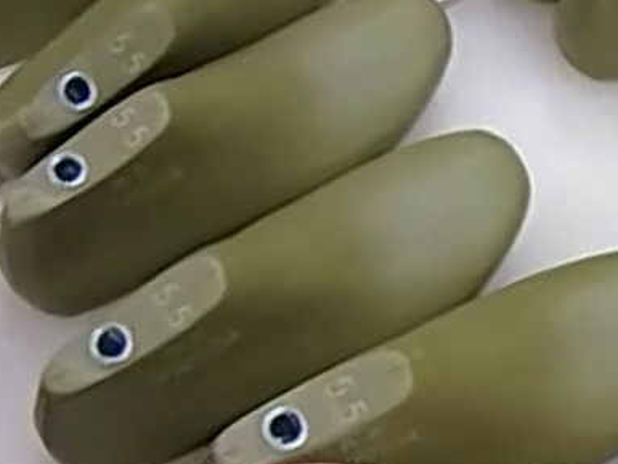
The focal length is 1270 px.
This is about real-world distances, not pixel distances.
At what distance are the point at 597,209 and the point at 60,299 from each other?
249 mm

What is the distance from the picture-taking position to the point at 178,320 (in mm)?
467

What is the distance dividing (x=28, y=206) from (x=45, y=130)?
0.035 meters

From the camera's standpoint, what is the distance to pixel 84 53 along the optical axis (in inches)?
20.33

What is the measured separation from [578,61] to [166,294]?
0.852 feet

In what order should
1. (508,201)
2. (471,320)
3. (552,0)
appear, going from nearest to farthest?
(471,320)
(508,201)
(552,0)

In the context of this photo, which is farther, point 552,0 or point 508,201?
point 552,0

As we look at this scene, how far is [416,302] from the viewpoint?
52.4cm

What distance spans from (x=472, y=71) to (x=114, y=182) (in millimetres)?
204

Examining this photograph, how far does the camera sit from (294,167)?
557 mm

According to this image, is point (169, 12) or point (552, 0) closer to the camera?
point (169, 12)

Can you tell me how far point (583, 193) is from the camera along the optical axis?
0.602 m

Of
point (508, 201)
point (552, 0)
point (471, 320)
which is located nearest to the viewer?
point (471, 320)

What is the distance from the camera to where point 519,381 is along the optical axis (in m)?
0.501

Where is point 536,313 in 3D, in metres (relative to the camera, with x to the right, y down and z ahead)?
(0.092, 0.033, 0.524)

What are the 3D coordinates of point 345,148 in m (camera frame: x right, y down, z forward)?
(0.016, -0.038, 0.571)

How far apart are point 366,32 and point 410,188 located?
0.269ft

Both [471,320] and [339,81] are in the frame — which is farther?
[339,81]

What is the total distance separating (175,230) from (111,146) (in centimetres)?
5.9

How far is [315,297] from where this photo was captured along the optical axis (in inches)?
19.53

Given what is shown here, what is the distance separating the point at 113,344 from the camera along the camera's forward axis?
1.544ft

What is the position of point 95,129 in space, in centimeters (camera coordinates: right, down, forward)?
(-8.5, -4.1, 50.3)

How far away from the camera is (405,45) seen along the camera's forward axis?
58.8 centimetres
